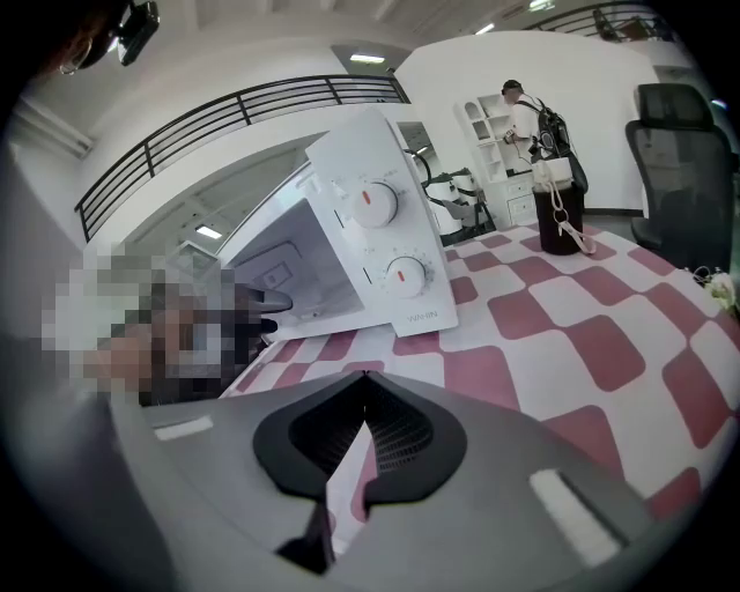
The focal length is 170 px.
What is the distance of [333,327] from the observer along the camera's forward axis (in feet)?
0.950

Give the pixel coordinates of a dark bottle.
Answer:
(555, 217)

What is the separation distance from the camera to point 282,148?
1959mm

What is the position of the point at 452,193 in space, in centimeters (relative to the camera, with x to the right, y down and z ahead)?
(114.2, -135.8, 209.0)

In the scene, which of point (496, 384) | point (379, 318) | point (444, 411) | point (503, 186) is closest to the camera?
point (444, 411)

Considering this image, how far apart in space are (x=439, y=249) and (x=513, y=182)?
7.705 ft

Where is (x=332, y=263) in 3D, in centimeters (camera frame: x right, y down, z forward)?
(-12.2, -9.2, 54.8)

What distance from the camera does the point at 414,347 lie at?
216mm

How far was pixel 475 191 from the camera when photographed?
2174mm

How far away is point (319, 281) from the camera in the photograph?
0.571m

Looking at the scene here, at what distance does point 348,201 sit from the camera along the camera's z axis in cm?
15.3

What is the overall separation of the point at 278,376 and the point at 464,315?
1.077 ft

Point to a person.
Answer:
[526,104]

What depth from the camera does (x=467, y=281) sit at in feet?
0.931

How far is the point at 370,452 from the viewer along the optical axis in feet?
0.406

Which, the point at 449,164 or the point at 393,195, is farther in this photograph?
the point at 449,164

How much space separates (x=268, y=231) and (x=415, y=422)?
1.031 ft

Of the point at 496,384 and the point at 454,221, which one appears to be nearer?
the point at 496,384

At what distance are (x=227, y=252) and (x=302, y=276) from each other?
274 millimetres
